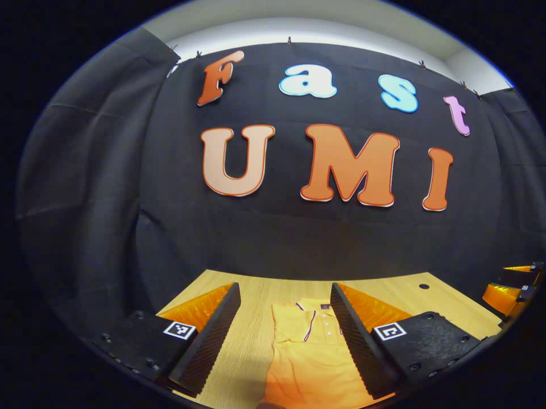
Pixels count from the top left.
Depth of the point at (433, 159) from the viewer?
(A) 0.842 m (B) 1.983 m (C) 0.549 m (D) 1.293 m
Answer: (C) 0.549 m
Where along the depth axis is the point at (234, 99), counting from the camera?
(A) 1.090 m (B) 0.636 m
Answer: (B) 0.636 m
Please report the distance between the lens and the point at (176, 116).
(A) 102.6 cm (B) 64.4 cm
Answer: (B) 64.4 cm
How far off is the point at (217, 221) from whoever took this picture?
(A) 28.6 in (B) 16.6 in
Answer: (A) 28.6 in
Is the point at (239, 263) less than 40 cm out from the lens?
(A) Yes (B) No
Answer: (B) No
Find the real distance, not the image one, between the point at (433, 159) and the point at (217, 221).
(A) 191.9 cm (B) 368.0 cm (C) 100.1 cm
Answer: (C) 100.1 cm
